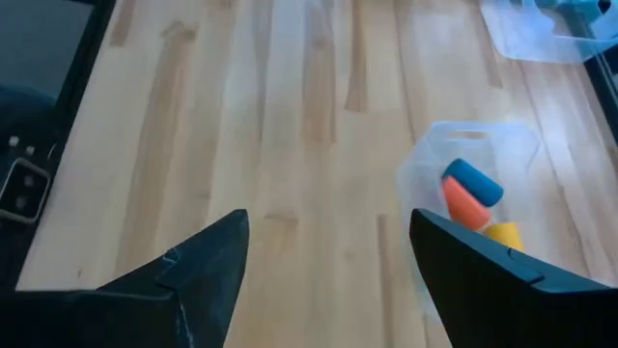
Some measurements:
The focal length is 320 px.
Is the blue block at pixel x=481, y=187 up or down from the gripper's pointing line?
down
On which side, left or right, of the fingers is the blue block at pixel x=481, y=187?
right
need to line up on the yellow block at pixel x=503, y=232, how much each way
0.201 m to the right, then 0.124 m down
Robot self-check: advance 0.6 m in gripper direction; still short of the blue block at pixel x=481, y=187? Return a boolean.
false
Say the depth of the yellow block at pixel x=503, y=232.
0.339 m
